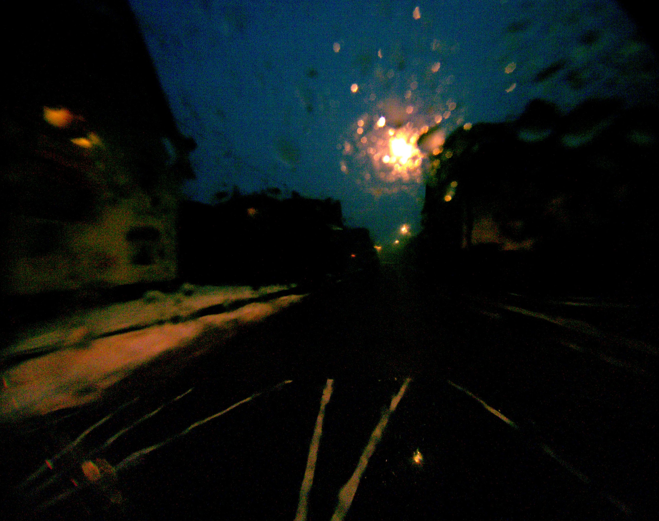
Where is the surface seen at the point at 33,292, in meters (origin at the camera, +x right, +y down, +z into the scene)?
(-6.57, 0.65, 5.12)

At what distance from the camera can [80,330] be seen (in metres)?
4.83

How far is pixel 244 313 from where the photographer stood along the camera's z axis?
21.4 feet

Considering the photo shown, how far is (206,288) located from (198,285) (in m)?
1.81

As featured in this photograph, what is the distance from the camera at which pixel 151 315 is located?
594cm

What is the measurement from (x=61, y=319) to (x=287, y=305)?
18.9 feet

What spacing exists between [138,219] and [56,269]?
305cm

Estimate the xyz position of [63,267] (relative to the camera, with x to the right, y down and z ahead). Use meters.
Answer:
(-6.59, 0.10, 5.71)

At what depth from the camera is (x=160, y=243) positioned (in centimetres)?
933

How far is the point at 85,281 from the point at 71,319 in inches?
42.5

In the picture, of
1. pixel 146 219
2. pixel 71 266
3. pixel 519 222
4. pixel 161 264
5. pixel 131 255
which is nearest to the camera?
pixel 71 266

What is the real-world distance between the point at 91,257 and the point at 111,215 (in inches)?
56.1

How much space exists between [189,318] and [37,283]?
3152mm

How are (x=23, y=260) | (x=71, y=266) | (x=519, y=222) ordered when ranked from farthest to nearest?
(x=519, y=222) → (x=71, y=266) → (x=23, y=260)

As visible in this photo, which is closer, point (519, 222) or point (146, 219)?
point (146, 219)

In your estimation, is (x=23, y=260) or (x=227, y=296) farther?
(x=227, y=296)

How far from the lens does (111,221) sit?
7.05 meters

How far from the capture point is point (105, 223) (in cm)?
685

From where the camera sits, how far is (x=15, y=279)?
15.8ft

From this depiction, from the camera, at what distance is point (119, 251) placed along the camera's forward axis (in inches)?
289

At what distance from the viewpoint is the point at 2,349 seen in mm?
3819

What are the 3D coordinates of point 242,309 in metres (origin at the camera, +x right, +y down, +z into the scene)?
(-2.84, 1.48, 7.45)

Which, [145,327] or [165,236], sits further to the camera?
[165,236]
